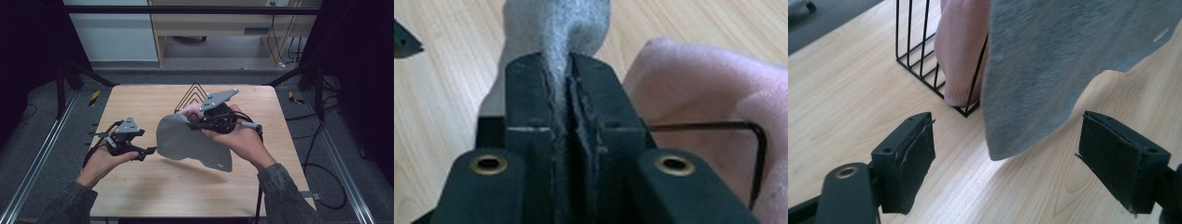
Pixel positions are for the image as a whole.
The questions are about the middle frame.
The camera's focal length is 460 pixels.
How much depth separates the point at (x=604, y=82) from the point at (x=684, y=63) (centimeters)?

about 11.9 centimetres

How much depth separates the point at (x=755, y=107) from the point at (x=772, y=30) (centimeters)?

about 29.6 centimetres

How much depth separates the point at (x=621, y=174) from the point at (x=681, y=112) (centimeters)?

about 15.7 centimetres

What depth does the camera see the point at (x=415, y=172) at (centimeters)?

about 34.1 centimetres

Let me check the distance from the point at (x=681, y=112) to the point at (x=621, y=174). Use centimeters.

about 16.2 centimetres

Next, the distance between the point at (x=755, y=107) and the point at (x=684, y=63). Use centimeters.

about 3.8 centimetres

